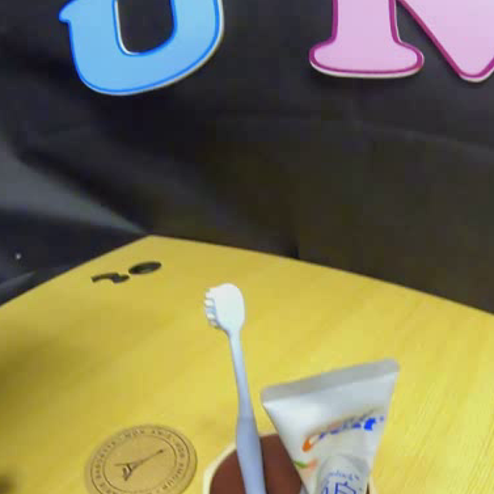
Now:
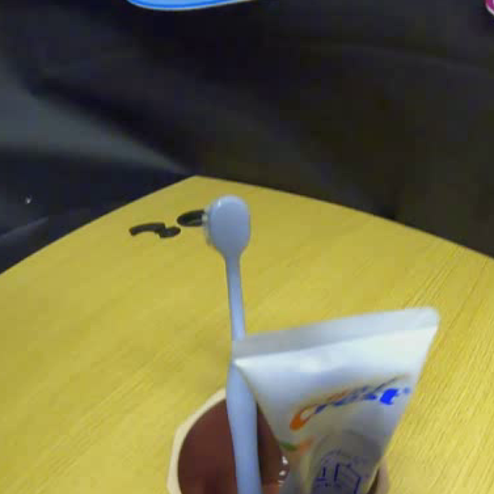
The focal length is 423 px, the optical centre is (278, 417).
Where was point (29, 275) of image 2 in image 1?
[15, 310]
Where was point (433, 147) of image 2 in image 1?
[310, 194]
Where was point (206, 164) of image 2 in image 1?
[158, 226]
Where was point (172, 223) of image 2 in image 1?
[124, 272]
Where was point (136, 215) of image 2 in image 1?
[101, 266]
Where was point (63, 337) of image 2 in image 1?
[33, 349]
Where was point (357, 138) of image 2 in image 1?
[257, 195]
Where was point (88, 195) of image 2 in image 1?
[66, 253]
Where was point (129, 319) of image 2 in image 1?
[80, 336]
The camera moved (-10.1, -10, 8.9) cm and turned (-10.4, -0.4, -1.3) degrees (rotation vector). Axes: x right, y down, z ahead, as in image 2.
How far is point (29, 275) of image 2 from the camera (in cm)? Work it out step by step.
In image 1: (15, 310)
Lens distortion: too large to triangulate
Depth by eye ≈ 41.1 cm
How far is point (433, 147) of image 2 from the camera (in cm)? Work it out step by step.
In image 1: (310, 194)
Lens distortion: too large to triangulate
Depth by eye ≈ 32.0 cm
